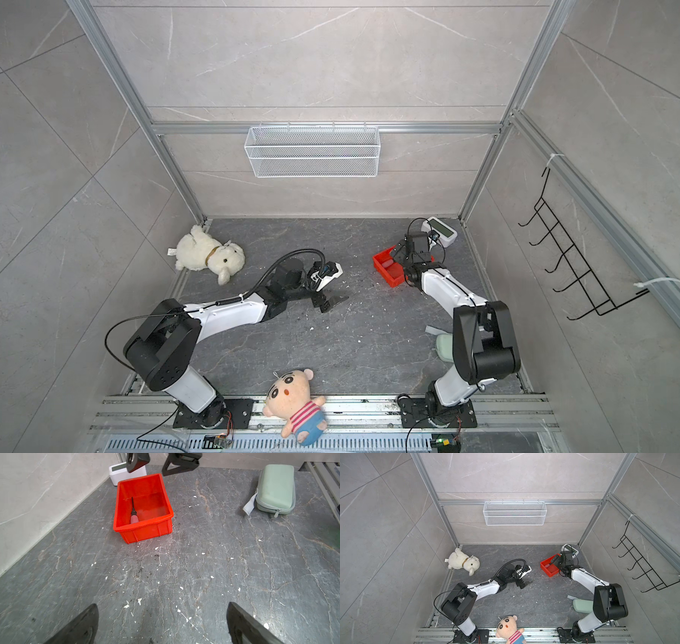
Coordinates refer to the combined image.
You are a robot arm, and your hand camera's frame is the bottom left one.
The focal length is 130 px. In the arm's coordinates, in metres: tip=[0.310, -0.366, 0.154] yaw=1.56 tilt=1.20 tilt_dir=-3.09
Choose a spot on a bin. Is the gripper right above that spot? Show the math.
Bin: pixel (148, 530)
Where the gripper would land: (176, 639)
Offset right in the picture: about -0.046 m
Offset up in the picture: about 0.193 m
Picture right, in the arm's axes = (cos(yaw), sin(yaw)) = (cos(1.56), sin(1.56)) = (0.011, 1.000)
Picture up, in the arm's axes = (-sin(yaw), cos(yaw)) = (-1.000, 0.011)
Move = offset right * picture right + offset up * picture up = -0.046 * (0.011, 1.000) + 0.193 * (-1.000, 0.011) = (-0.194, -0.044) m
Goal = tip + move = (0.310, -0.366) + (-0.194, -0.044) = (0.116, -0.410) m
Length of the move = sqrt((-0.194)^2 + (-0.044)^2) = 0.199 m
Lined up (within 0.02 m)? 0.199 >= 0.02, so no
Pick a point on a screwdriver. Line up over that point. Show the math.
Screwdriver: pixel (133, 515)
Where the gripper would land: (176, 639)
Offset right in the picture: about -0.099 m
Offset up in the picture: about 0.282 m
Picture right, in the arm's axes = (cos(yaw), sin(yaw)) = (cos(1.56), sin(1.56)) = (0.011, 1.000)
Picture up, in the arm's axes = (-sin(yaw), cos(yaw)) = (-1.000, 0.011)
Move = offset right * picture right + offset up * picture up = -0.099 * (0.011, 1.000) + 0.282 * (-1.000, 0.011) = (-0.283, -0.096) m
Goal = tip + move = (0.310, -0.366) + (-0.283, -0.096) = (0.027, -0.462) m
Length of the move = sqrt((-0.283)^2 + (-0.096)^2) = 0.299 m
Lined up already (within 0.02 m)? 0.299 >= 0.02, so no
